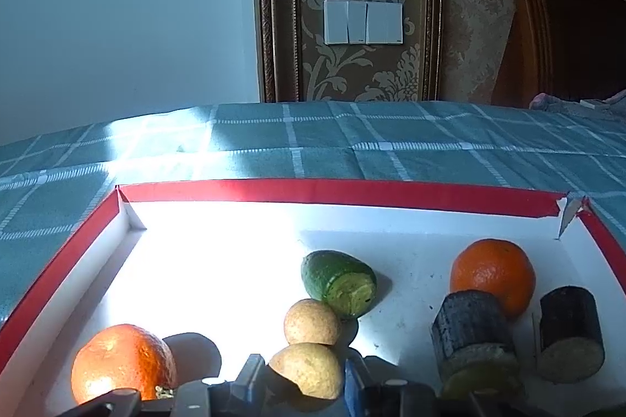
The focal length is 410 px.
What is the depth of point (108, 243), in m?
0.243
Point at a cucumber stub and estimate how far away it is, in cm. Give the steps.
Position in the image: (337, 279)
Opposite edges: (305, 257), (372, 303)
Size in pixels = √((372 − 305)² + (303 − 257)²) = 81 px
Real size ≈ 4.0 cm
Distance from the camera = focal length × real size / size in pixels = 410 × 4.0 / 81 = 20.2 cm
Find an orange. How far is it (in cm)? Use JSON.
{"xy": [496, 267], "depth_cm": 17.4}
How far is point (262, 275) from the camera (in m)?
0.228
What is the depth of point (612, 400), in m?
0.148
